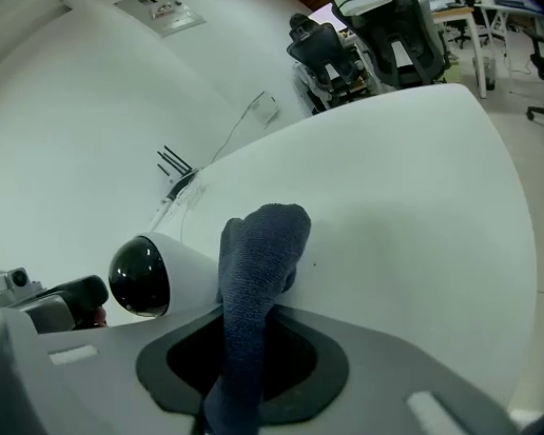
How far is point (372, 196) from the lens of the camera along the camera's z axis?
12.7 centimetres

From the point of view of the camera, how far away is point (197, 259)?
121 mm

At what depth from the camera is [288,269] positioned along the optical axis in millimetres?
91

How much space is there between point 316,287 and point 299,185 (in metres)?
0.12

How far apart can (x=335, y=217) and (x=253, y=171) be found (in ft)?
0.71

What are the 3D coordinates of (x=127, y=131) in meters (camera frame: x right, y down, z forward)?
(-0.867, -0.559, 0.676)

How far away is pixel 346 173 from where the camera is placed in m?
0.16

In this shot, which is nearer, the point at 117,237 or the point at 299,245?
the point at 299,245

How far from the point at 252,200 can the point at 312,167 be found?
0.10m

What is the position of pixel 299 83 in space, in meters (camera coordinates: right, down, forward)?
(0.419, -1.745, 1.770)

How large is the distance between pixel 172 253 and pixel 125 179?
3.377 feet

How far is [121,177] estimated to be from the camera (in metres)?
0.69

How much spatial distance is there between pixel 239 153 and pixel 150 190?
2.449 feet

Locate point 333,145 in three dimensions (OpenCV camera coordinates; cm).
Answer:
(8.3, -9.4, 20.0)

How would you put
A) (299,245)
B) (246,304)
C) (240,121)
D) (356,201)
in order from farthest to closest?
(240,121)
(356,201)
(299,245)
(246,304)

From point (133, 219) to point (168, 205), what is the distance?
0.27 metres

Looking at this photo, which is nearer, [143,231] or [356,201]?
[356,201]

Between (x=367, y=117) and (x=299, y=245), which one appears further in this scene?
(x=367, y=117)

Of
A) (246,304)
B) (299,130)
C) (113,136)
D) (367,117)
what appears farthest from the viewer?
(113,136)

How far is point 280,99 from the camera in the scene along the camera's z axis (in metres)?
1.27

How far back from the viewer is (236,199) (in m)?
0.28

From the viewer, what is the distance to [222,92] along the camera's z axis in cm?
90.8

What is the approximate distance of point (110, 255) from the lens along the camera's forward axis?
649mm
